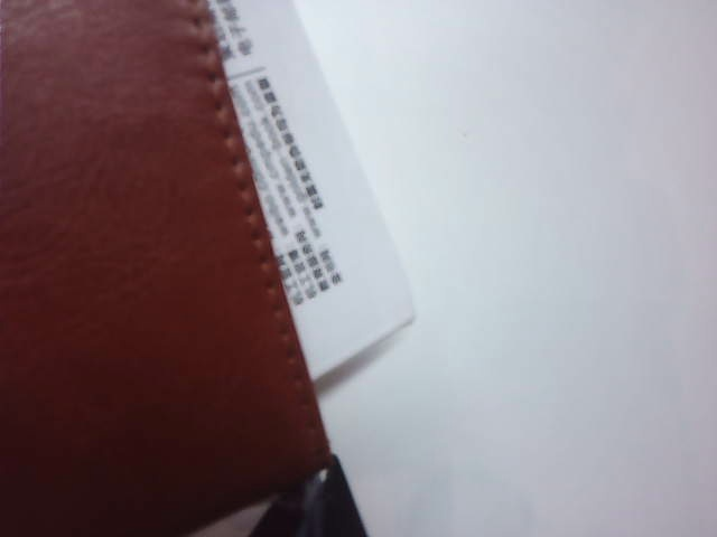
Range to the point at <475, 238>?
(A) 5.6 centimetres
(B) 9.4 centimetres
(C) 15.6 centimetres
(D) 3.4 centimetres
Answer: C
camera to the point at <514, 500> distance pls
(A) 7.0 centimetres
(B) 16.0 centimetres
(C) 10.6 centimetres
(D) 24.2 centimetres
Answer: B
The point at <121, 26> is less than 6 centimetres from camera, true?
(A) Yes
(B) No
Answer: B
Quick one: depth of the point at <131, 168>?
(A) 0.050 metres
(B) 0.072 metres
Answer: B
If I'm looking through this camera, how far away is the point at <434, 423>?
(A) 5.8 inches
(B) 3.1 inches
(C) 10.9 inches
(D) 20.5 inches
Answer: A
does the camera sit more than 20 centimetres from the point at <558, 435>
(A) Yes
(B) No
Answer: B
